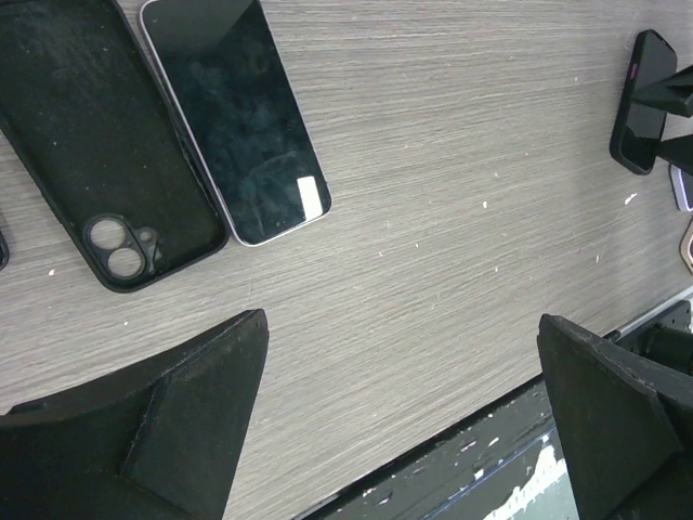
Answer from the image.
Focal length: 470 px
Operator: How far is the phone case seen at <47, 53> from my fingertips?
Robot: About 23.1 centimetres.
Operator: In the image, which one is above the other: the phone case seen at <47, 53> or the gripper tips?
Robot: The phone case seen at <47, 53>.
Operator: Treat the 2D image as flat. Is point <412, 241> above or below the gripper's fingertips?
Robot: Above.
